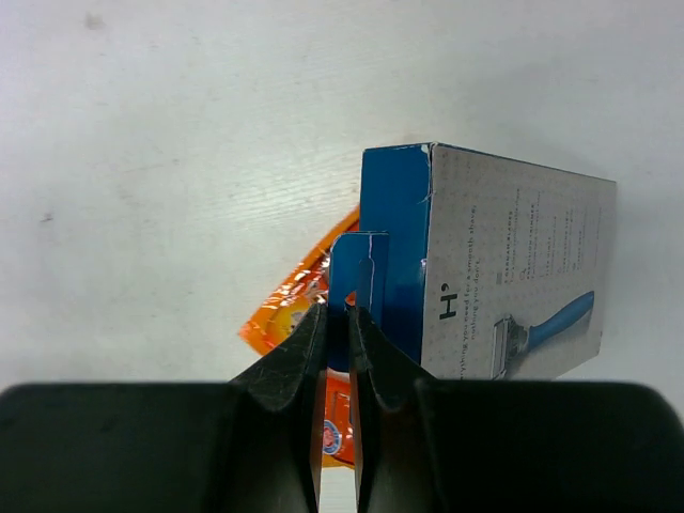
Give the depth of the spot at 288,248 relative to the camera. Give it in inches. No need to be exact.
13 in.
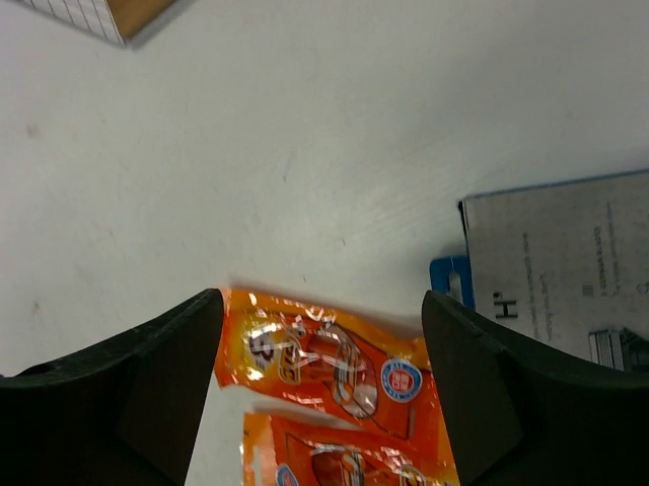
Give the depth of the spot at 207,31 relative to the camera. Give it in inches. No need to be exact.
11 in.
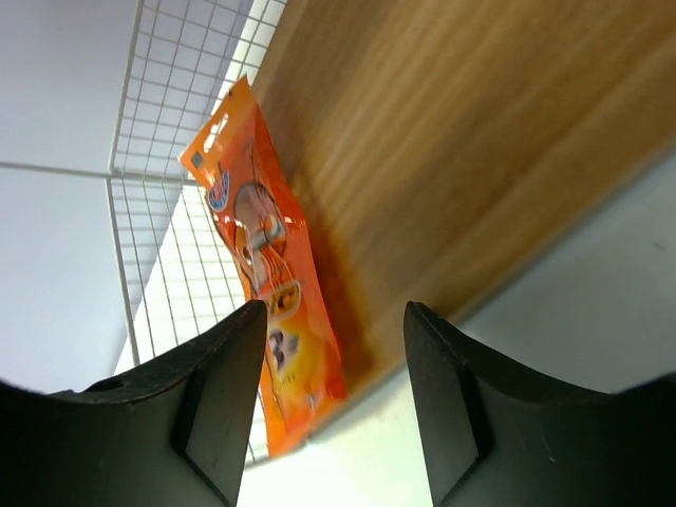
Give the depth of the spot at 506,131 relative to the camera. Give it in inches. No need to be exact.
5 in.
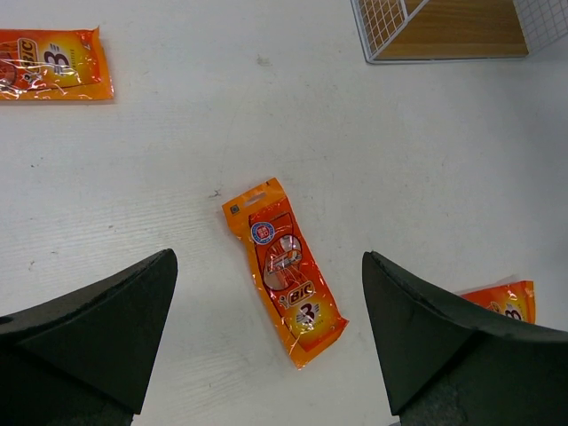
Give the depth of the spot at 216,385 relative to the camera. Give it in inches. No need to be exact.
13 in.
